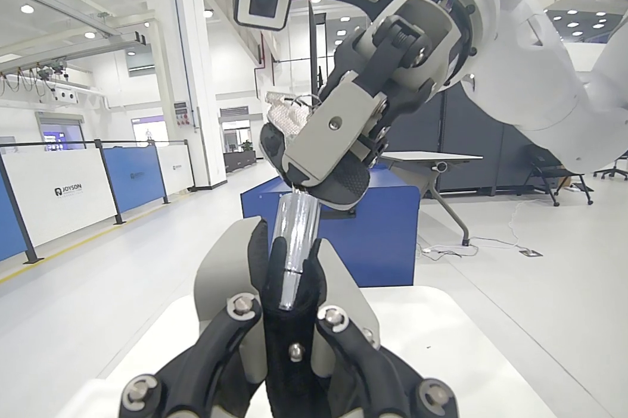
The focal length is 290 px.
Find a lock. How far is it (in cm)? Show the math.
Position in the image: (297, 224)
Edges: (282, 308), (302, 191)
Span in pixels = sqrt((302 - 282)^2 + (308 - 191)^2) = 119 px
Actual span ≈ 4.9 cm
Depth = focal length * actual span / span in pixels = 290 * 4.9 / 119 = 11.9 cm
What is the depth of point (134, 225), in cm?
397.3
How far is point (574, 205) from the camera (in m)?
3.29
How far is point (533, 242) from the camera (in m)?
2.41
